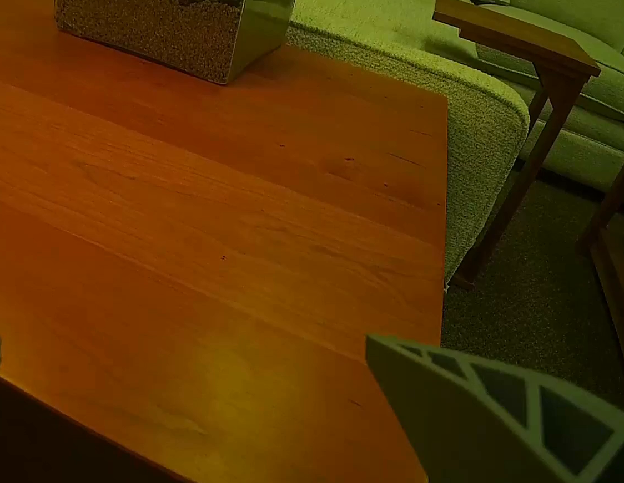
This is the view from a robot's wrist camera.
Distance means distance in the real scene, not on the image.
Q1. Distance between the spot at (452, 153) and the spot at (454, 109) please
Tell me briefly.
A1. approx 6.0 cm

Q2. 44 cm: is the spot at (175, 323) farther than that from the camera? Return a boolean.
A2. False

Q3. Can you tell me which is farther away, the spot at (97, 280) or the spot at (454, 109)? Answer in a sentence.
A3. The spot at (454, 109) is further.

Q4. Let me know the depth of the spot at (452, 153). Answer in a sentence.
A4. It's about 69.5 cm away.

Q5. Looking at this photo, what's the depth of the spot at (385, 234)? Tell me briefly.
A5. 35.8 cm from the camera.

Q6. Say the depth of the spot at (181, 44). Tell me briefly.
A6. Looks like 47.2 cm.

Q7. What's the distance to the spot at (276, 209) from the camera position? Answer in a sentence.
A7. The depth is 34.3 cm.

